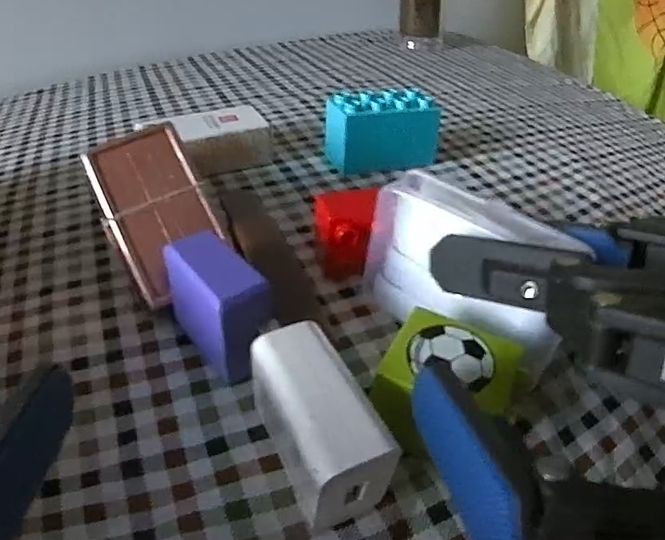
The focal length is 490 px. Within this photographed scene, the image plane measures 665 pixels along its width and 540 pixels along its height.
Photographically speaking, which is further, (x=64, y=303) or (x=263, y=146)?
(x=263, y=146)

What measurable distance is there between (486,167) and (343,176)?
0.096m

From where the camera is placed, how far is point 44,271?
195 millimetres

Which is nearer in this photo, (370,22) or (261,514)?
(261,514)

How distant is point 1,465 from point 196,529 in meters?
0.067

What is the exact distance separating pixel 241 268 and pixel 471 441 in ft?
0.288

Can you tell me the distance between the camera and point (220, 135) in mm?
259

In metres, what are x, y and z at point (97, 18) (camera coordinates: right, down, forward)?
(-0.236, -0.263, 0.414)

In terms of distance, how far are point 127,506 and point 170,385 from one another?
1.86 inches

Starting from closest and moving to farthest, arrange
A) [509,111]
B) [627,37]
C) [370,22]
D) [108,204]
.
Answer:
1. [108,204]
2. [509,111]
3. [370,22]
4. [627,37]

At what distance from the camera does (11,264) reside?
0.197 metres

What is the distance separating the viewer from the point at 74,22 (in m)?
0.404

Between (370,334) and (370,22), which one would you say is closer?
(370,334)

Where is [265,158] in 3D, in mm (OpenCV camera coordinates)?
(-38, -66, 278)

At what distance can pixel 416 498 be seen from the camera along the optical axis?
0.431 ft

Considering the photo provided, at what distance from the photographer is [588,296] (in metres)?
0.111

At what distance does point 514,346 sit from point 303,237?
12.0 cm

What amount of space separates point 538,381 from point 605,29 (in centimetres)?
76.0

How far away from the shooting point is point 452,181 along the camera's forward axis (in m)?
0.280

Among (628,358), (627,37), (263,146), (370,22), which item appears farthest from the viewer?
(627,37)

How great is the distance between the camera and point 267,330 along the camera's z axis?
152 millimetres

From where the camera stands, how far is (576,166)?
1.023 ft

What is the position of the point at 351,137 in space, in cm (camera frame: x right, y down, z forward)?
(1.2, -7.3, 26.3)
